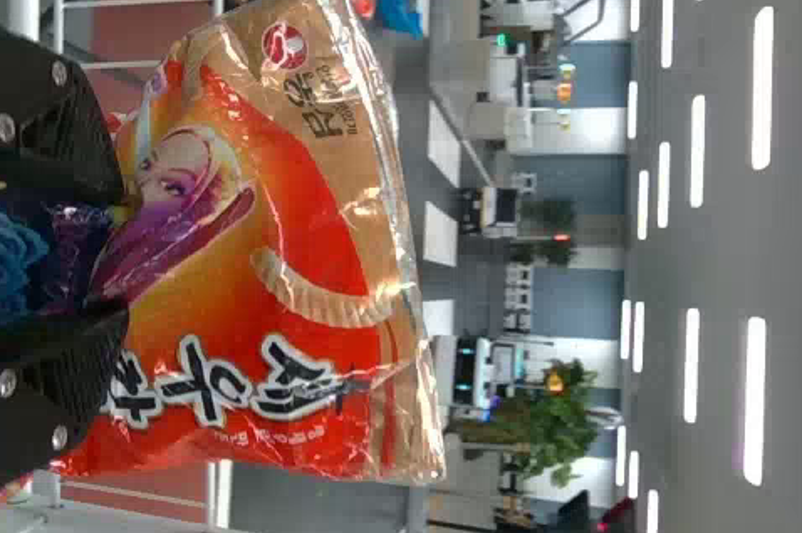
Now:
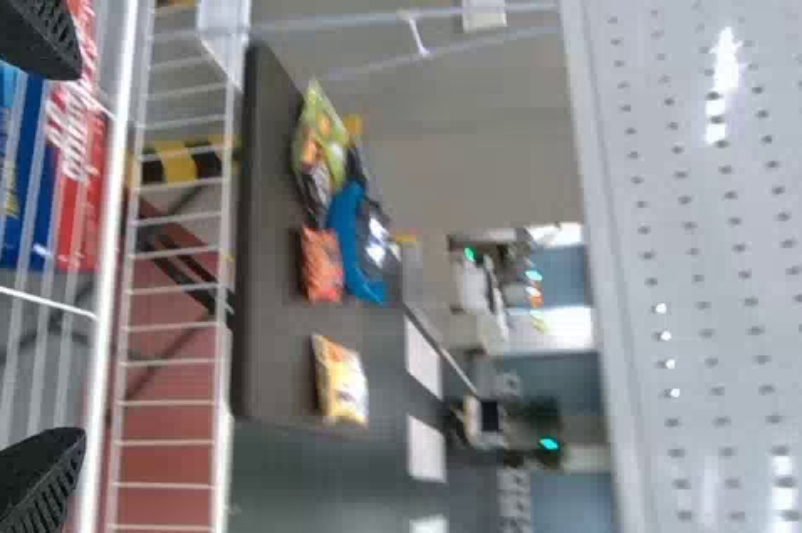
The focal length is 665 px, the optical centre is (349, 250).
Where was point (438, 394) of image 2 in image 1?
[455, 183]
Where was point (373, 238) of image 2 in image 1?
out of view
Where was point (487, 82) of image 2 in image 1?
out of view
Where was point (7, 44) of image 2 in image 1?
moved
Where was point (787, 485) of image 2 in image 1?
out of view
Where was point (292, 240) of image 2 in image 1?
out of view
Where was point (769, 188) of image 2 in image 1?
out of view
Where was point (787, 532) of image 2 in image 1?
out of view
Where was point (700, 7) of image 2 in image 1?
out of view
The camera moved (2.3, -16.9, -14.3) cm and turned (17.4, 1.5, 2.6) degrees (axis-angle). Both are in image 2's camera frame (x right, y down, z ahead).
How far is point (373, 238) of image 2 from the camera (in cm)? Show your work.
Match in image 1: out of view, so can't triangulate
Depth by eye ≈ 177.0 cm
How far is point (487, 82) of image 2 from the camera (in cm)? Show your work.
Match in image 1: out of view, so can't triangulate
Depth by eye ≈ 174.5 cm
